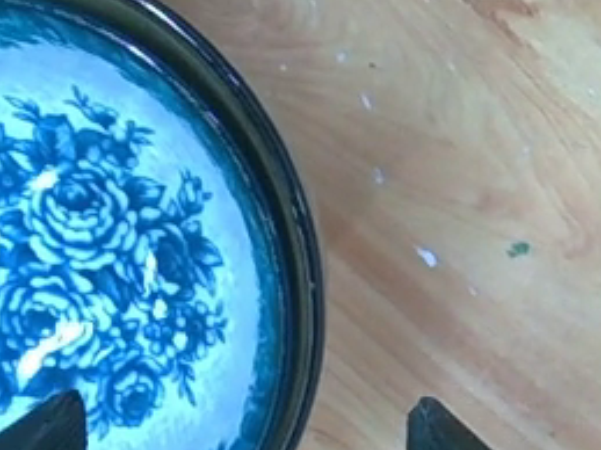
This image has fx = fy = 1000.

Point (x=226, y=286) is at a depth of 21.5 cm.
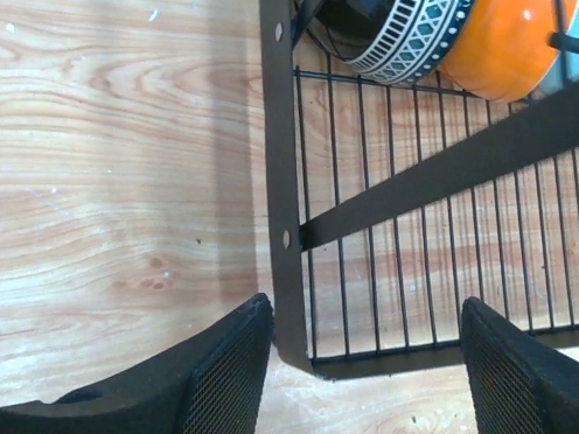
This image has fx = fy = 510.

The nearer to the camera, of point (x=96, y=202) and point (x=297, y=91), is point (x=96, y=202).
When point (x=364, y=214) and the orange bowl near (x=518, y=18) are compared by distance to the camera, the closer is point (x=364, y=214).
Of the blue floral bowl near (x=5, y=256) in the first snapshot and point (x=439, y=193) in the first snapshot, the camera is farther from point (x=439, y=193) in the first snapshot.
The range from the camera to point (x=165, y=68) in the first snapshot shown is 18.0 cm.
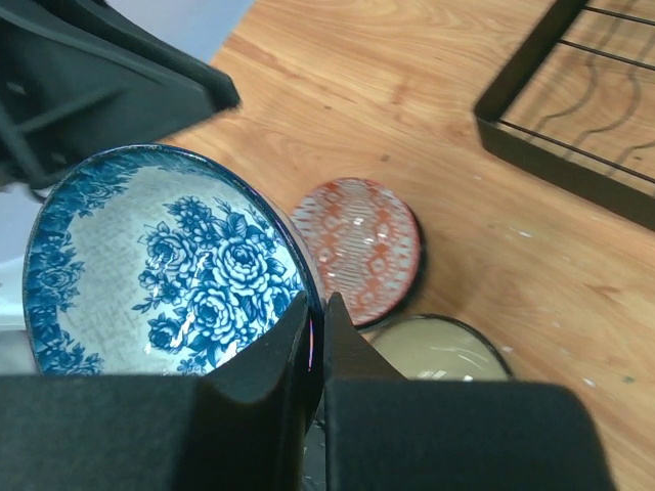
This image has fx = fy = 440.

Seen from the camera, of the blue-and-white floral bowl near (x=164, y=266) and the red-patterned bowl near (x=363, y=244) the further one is the red-patterned bowl.
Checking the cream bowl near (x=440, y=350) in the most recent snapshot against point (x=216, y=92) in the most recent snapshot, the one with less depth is point (x=216, y=92) in the most recent snapshot.
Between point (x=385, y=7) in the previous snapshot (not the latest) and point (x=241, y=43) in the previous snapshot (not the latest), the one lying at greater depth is point (x=241, y=43) in the previous snapshot (not the latest).
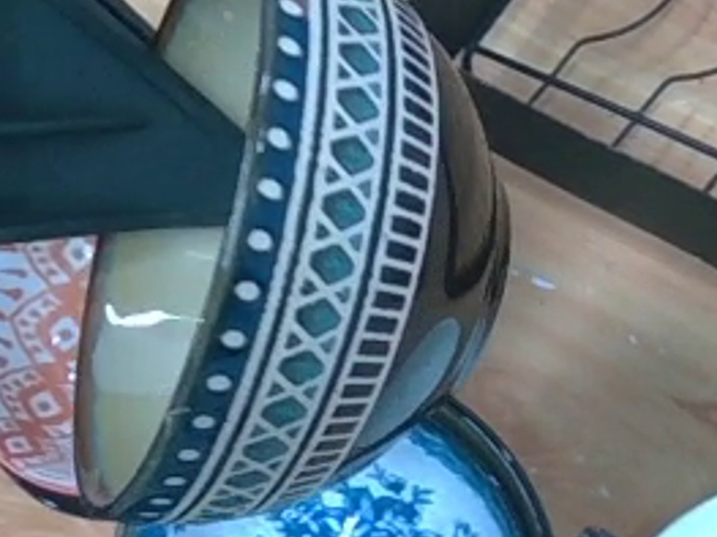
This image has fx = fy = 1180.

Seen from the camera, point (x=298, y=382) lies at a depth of 17.3 cm.
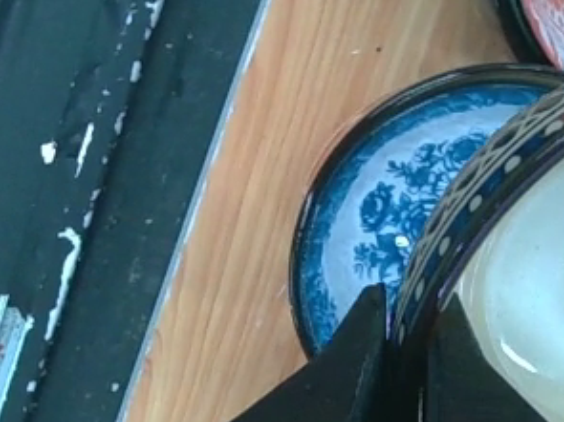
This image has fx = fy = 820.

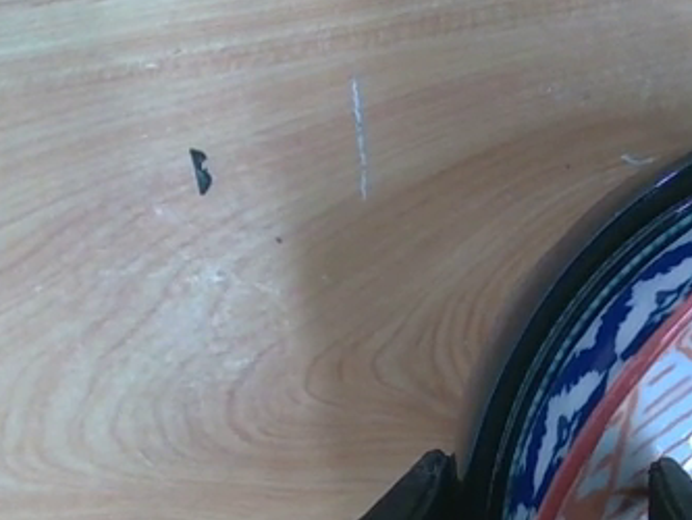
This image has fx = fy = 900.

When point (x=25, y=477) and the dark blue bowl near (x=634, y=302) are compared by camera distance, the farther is point (x=25, y=477).
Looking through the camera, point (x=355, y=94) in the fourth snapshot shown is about 17.4 cm away.
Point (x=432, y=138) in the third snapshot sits 44.3 cm from the camera.
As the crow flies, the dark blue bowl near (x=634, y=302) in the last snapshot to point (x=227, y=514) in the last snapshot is 10.8 cm.
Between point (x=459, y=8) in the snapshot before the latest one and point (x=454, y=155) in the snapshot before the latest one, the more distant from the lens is point (x=459, y=8) in the snapshot before the latest one.
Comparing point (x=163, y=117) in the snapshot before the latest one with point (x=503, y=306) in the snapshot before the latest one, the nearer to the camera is point (x=503, y=306) in the snapshot before the latest one.
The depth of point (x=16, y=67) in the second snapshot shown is 25.9 cm.
